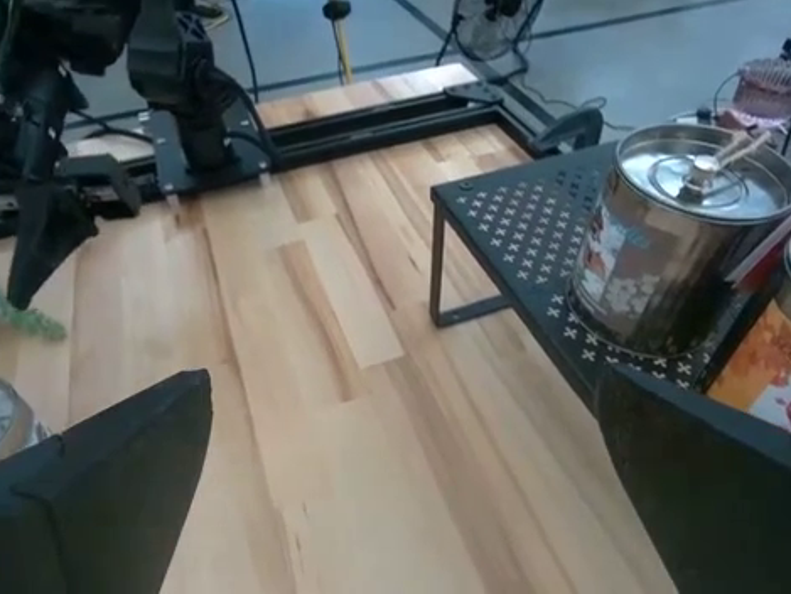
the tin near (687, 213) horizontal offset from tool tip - right 12.3 centimetres
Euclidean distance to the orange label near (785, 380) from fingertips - 17.5 centimetres
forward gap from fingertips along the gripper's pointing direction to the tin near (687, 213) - 12.4 centimetres
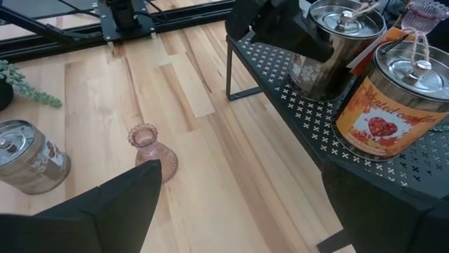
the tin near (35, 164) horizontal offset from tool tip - left 26.4 centimetres
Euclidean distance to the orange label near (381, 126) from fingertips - 16.0 centimetres
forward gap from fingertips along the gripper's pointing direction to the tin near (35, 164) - 17.1 centimetres
